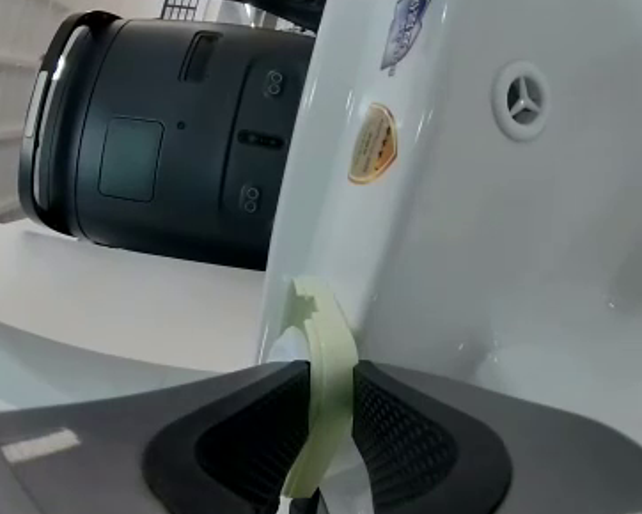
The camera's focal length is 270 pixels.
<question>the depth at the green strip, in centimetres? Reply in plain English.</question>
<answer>Looking through the camera, the green strip is about 10.5cm away.</answer>
